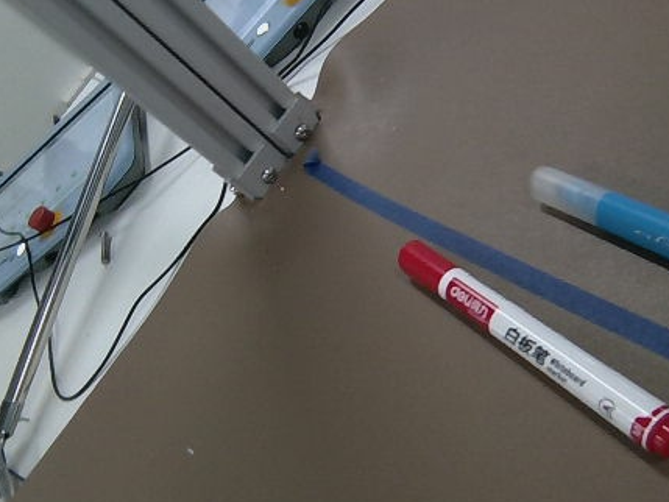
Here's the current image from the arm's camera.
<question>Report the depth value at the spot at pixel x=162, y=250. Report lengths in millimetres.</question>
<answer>About 696 mm from the camera.</answer>
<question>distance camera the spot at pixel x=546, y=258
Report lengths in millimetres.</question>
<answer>Its depth is about 295 mm.</answer>
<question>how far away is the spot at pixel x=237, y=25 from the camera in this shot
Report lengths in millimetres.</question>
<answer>777 mm.</answer>
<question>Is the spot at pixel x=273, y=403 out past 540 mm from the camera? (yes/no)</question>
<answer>no</answer>
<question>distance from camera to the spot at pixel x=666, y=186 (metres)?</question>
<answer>Around 0.278 m.</answer>
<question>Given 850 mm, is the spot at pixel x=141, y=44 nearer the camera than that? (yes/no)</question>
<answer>yes</answer>
